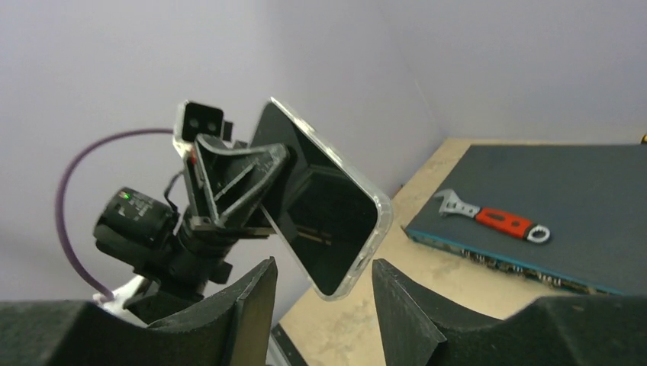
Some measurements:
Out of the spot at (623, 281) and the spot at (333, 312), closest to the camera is the spot at (623, 281).
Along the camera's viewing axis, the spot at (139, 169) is 648 mm out.
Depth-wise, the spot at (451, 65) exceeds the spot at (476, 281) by 210 mm.
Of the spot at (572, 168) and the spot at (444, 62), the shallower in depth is the spot at (572, 168).
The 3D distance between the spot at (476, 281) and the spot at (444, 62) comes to 520 mm.
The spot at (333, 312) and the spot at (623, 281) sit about 509 mm from each other.
